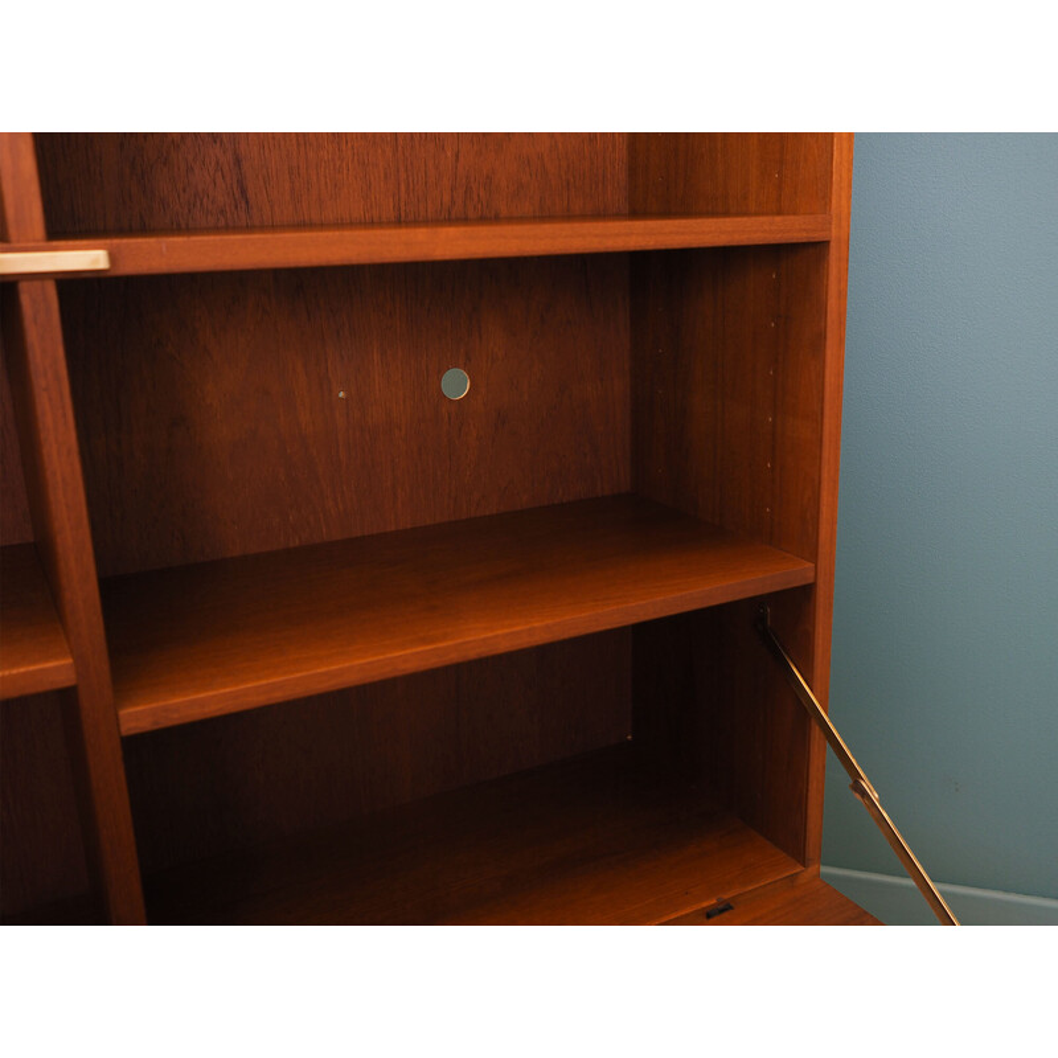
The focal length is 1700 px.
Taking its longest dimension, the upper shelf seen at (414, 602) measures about 0.61 m.
